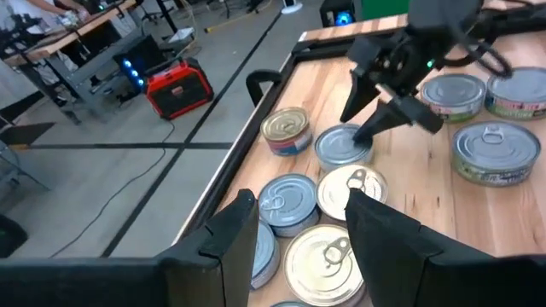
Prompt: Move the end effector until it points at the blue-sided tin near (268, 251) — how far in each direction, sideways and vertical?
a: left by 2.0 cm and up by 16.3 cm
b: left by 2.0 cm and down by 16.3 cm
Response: b: left by 2.0 cm and down by 16.3 cm

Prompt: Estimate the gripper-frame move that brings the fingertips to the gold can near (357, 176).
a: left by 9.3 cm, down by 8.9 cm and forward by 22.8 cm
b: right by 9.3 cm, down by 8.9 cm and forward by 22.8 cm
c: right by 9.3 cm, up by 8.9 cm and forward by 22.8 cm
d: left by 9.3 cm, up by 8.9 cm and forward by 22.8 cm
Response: b: right by 9.3 cm, down by 8.9 cm and forward by 22.8 cm

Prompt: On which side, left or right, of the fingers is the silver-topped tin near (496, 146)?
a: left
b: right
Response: b: right

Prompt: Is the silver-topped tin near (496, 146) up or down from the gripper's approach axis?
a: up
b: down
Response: b: down

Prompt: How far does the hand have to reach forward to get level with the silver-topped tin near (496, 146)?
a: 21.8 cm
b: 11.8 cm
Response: a: 21.8 cm

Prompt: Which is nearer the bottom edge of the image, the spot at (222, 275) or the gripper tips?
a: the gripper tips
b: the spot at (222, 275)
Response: b: the spot at (222, 275)

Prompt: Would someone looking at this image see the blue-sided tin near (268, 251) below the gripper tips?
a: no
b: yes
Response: b: yes

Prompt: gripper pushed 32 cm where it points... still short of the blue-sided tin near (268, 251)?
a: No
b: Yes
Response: a: No

